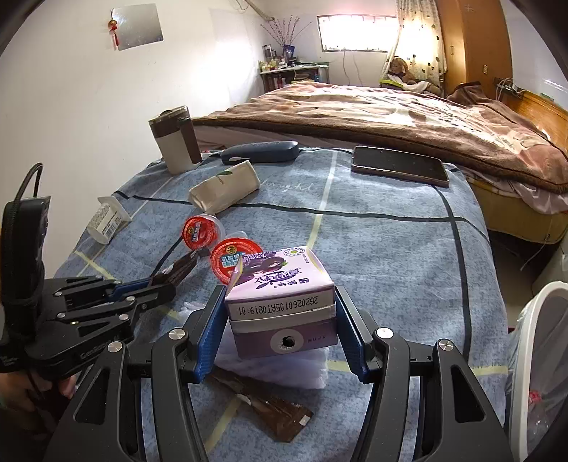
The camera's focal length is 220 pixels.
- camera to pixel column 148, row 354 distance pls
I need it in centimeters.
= 6.2
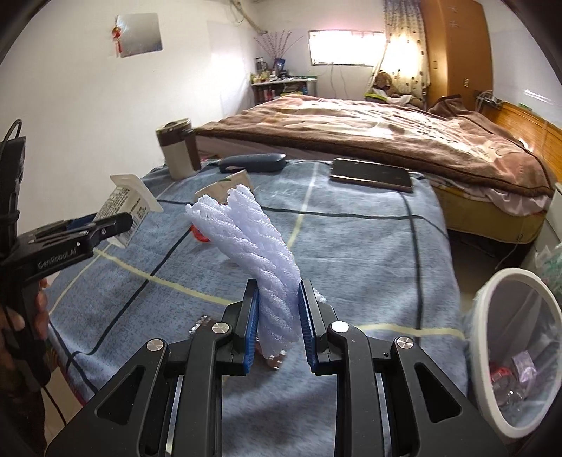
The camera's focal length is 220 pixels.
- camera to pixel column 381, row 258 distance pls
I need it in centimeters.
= 22.2
